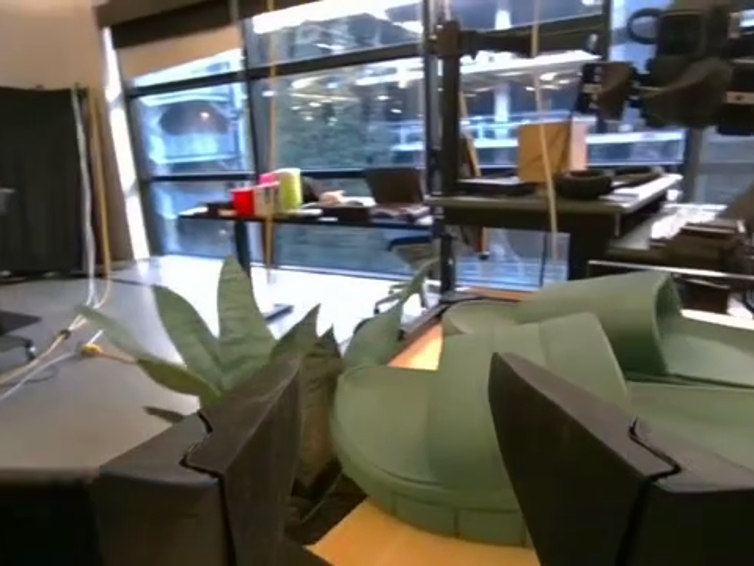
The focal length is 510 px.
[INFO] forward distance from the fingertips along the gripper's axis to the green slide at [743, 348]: 16.4 cm.
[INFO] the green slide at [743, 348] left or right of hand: Right.
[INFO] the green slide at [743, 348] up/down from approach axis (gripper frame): Down 7.5 cm.
